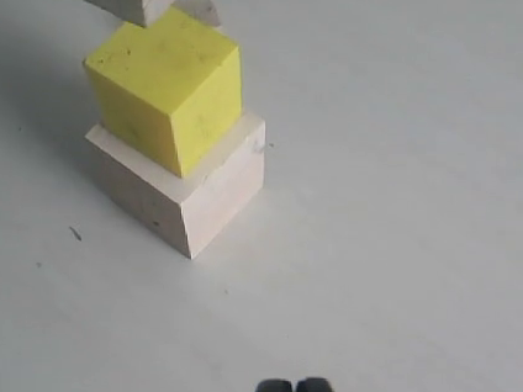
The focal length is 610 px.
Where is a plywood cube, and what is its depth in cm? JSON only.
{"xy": [191, 208], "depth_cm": 37.3}
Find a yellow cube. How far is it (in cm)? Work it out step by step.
Pixel: (167, 77)
Edges: (114, 34), (223, 132)
Size in pixels = √((223 − 114)² + (132 − 34)²) = 147 px
True size ≈ 8.0 cm
Depth = focal length × true size / size in pixels = 610 × 8.0 / 147 = 33.2 cm
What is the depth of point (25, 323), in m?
0.402
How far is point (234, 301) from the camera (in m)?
0.416
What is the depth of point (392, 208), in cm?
45.5
